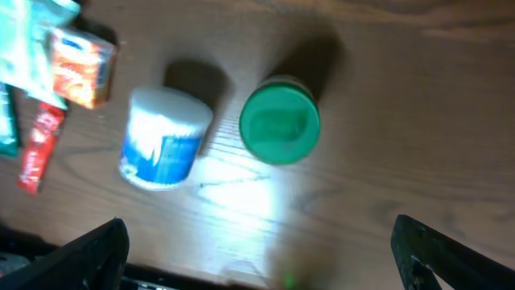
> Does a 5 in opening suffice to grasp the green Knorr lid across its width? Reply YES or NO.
YES.
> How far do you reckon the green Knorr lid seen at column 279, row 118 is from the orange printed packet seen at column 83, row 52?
Around 8.6 in.
